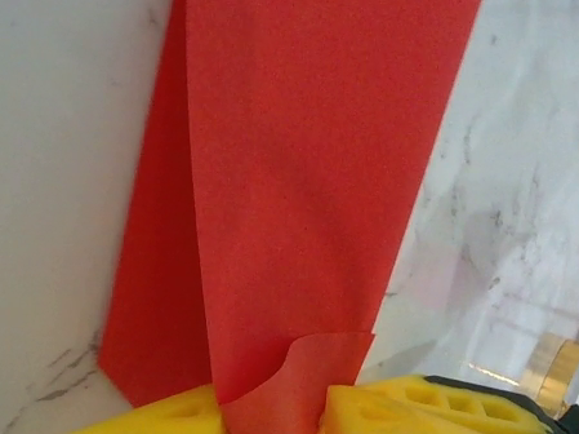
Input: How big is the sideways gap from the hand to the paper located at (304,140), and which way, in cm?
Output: right: 0.4
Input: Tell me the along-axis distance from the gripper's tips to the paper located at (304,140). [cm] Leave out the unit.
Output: 3.9
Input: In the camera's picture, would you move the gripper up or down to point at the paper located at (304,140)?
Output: up
